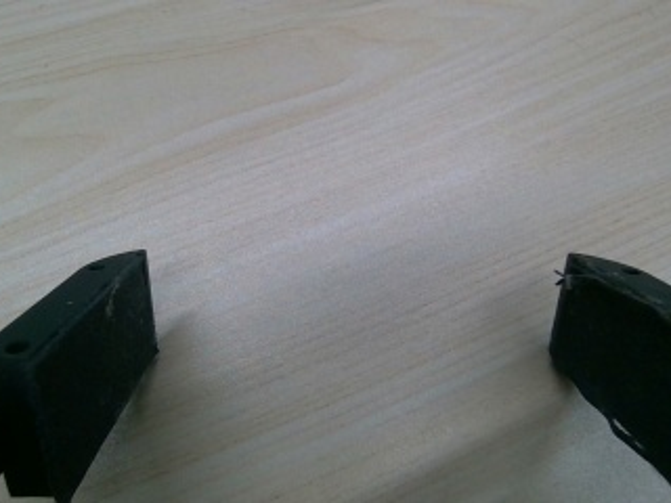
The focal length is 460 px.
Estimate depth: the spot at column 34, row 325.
0.062 m
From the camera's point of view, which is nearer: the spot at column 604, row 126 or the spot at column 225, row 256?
The spot at column 225, row 256
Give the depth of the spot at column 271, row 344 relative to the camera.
0.103 m
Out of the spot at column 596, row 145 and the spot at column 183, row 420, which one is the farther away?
The spot at column 596, row 145
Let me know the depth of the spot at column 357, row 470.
0.093 m
